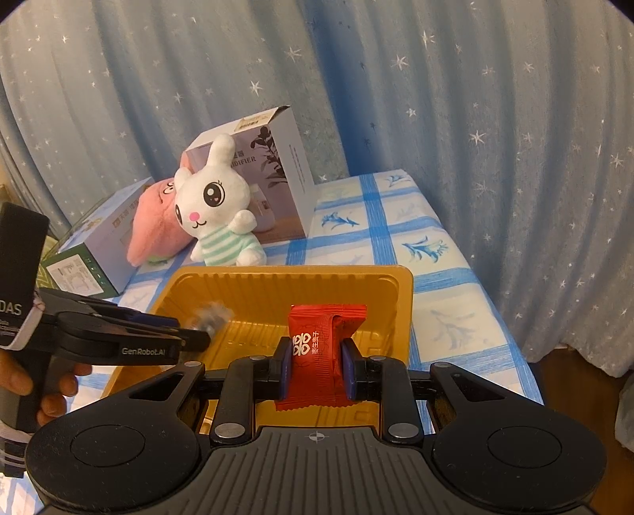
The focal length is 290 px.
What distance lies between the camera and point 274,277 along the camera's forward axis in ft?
0.947

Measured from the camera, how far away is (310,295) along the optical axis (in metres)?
0.286

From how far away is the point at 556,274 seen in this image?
1.941ft

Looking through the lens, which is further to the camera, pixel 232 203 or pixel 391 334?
pixel 232 203

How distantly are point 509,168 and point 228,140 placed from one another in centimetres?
48.9

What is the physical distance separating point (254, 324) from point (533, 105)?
1.804 ft

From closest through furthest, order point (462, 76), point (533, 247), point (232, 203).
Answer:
point (232, 203) < point (462, 76) < point (533, 247)

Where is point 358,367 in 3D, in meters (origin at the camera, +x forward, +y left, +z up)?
(0.098, -0.015, -0.032)

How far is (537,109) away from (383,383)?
53.3cm

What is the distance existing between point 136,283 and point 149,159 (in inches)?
16.75

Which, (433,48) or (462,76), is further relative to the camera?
(462,76)

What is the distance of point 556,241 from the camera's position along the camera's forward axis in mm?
534

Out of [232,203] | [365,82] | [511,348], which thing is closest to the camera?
[511,348]

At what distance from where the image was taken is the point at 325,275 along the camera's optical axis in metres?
0.269

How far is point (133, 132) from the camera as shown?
637 millimetres

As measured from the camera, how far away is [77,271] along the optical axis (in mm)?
433

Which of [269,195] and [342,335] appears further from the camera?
[269,195]

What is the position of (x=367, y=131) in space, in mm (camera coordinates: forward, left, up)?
(542, -103, 287)

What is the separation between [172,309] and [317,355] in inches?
9.76

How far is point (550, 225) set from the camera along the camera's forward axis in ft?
1.674

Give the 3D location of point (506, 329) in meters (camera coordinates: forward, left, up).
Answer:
(0.252, -0.192, -0.055)

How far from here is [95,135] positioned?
0.625 metres

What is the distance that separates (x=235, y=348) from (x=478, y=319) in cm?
25.9
